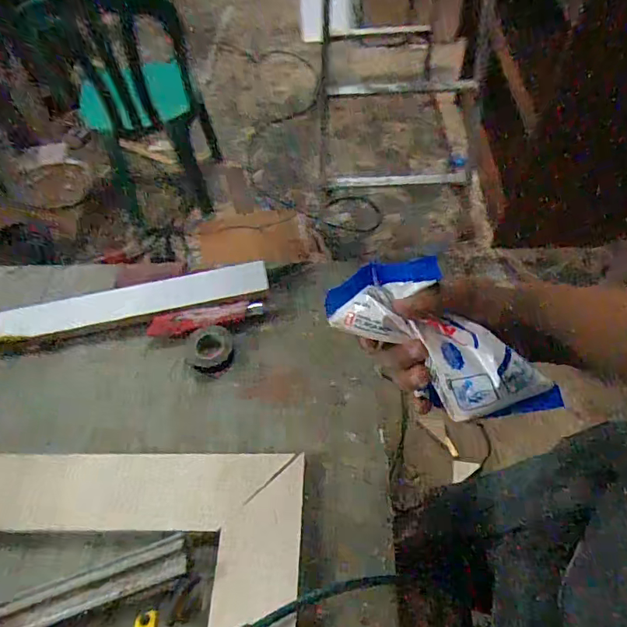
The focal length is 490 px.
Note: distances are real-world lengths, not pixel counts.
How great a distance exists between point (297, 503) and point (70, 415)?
286 millimetres

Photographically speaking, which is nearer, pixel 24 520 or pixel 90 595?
pixel 90 595

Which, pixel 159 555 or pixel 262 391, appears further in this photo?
pixel 262 391

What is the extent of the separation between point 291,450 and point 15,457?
305mm

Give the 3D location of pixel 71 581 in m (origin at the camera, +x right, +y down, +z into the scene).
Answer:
(-0.230, 0.255, 0.464)

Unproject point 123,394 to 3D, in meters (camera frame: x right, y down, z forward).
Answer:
(-0.229, 0.098, 0.588)

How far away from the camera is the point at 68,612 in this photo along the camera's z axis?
1.458 feet

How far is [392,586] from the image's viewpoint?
455 millimetres

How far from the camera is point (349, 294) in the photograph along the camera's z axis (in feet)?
1.26

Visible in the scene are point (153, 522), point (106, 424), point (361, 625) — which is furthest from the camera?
point (106, 424)

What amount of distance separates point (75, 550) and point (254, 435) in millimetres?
212

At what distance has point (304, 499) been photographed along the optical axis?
51.2 cm

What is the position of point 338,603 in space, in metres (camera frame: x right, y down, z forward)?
(0.023, 0.268, 0.450)

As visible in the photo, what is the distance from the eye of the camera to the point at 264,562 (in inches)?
18.45

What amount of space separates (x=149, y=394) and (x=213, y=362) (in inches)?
3.31

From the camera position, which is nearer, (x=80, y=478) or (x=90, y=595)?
(x=90, y=595)

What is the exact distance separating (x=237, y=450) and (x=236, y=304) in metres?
0.19

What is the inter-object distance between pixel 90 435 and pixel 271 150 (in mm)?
408

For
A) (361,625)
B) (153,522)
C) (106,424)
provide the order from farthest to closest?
(106,424)
(153,522)
(361,625)

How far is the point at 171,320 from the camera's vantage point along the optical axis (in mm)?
633

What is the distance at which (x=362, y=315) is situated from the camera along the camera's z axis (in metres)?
0.37

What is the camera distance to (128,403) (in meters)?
0.58

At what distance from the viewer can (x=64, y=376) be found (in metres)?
0.60
